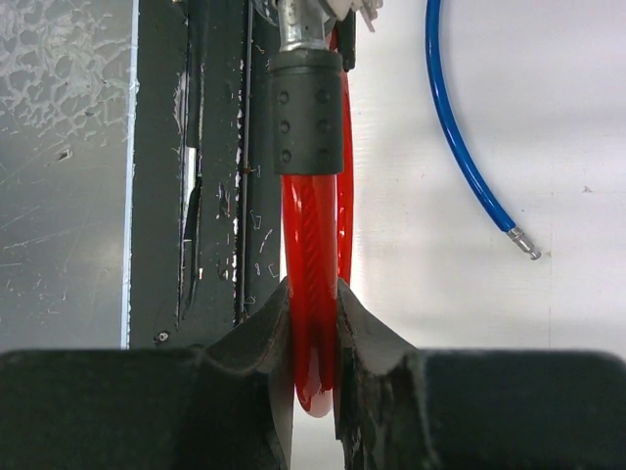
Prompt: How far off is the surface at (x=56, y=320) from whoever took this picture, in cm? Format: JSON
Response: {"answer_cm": 42.4}

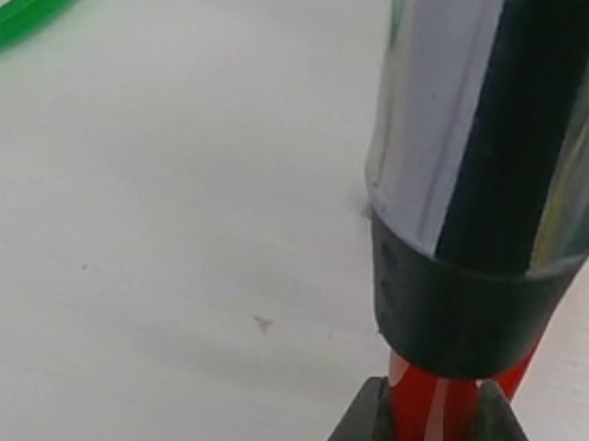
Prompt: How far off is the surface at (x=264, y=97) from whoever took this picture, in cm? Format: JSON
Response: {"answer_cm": 31.9}

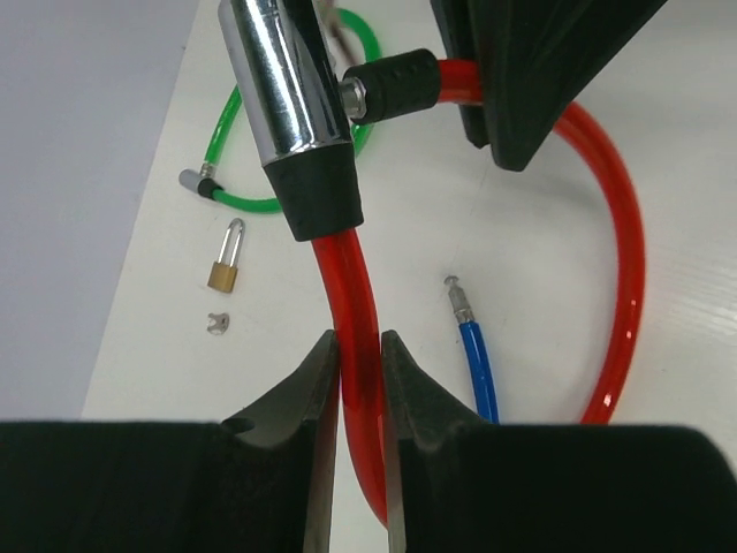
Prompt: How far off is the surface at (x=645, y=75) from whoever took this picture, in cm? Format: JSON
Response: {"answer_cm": 24.3}

